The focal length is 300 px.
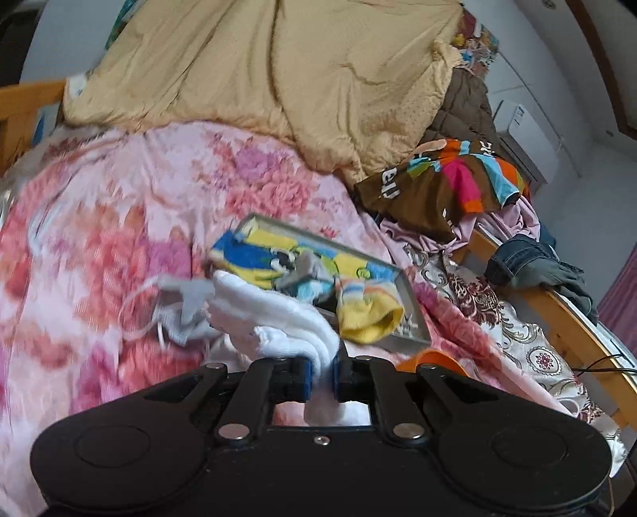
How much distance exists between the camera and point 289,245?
0.605 metres

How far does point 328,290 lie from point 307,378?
331 millimetres

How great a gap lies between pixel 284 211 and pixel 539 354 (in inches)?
26.04

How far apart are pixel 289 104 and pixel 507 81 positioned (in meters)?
1.570

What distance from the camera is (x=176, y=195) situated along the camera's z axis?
20.15 inches

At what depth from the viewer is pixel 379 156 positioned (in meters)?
0.876

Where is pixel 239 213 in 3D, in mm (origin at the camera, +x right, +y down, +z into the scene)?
(-186, -138, 645)

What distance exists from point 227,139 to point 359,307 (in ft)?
1.957

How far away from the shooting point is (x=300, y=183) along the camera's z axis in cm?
79.3

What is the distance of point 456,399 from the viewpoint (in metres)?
0.070

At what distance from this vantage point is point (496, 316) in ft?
1.740

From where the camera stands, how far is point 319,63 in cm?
90.8

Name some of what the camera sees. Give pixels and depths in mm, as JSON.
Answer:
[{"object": "white quilted cloth", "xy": [279, 322], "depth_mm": 122}, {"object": "pink floral bedspread", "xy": [120, 223], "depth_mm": 315}, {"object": "striped garment", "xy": [446, 183], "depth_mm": 743}, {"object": "tan quilt", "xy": [279, 68], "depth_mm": 819}, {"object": "grey tray", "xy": [412, 341], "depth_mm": 428}, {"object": "grey face mask", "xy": [179, 306], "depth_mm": 252}]

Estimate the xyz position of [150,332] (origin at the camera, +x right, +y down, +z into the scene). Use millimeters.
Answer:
(-171, 57, 257)

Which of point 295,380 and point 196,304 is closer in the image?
point 295,380

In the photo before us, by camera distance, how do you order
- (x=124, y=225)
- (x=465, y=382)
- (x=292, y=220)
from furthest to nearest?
(x=292, y=220), (x=124, y=225), (x=465, y=382)

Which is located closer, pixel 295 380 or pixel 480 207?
pixel 295 380

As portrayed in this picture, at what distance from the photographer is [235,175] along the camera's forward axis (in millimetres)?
689
